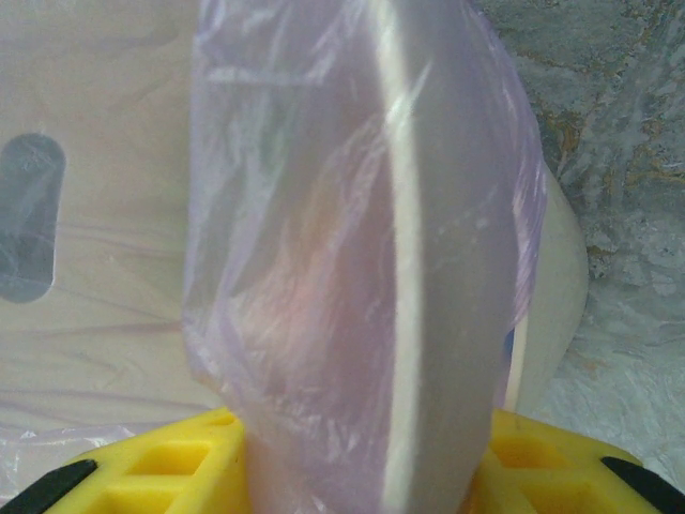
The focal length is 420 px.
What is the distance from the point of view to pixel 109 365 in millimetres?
241

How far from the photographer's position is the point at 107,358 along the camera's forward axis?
24.2 cm

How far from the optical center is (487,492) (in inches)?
2.24

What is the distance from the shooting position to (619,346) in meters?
0.277

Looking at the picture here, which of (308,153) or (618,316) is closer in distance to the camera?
(308,153)

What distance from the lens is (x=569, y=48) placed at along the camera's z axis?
30.1 centimetres

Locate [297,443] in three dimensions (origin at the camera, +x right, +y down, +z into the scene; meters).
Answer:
(-0.007, 0.029, 0.064)

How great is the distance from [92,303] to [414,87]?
0.815 feet

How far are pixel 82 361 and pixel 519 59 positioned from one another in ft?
1.199

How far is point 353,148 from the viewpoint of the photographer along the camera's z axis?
0.214 ft

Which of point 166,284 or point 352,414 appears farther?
point 166,284

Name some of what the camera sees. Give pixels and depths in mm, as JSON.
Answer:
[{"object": "bin", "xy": [423, 268], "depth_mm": 58}]

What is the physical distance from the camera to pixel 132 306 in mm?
258

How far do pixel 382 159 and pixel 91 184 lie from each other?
0.752 feet

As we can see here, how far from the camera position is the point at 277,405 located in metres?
0.066

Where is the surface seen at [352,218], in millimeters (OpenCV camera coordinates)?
(1, -6, 64)

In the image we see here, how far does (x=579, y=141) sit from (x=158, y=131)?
0.279 m

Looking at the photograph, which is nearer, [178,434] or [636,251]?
[178,434]
